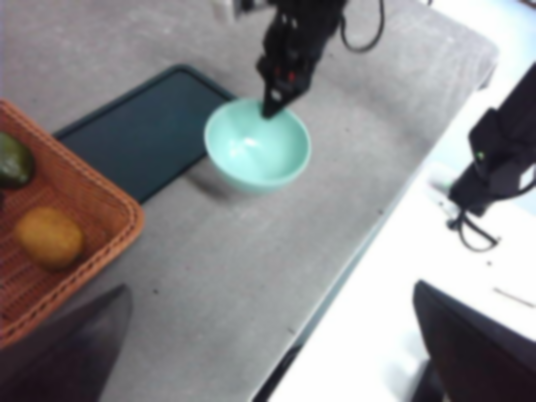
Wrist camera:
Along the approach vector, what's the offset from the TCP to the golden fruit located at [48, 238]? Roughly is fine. 24 centimeters
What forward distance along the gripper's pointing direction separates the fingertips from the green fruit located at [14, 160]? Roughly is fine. 31 centimeters
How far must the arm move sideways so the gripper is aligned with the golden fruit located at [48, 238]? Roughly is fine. left: 23 centimeters
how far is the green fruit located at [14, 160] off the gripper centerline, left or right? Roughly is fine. left: 29 centimeters
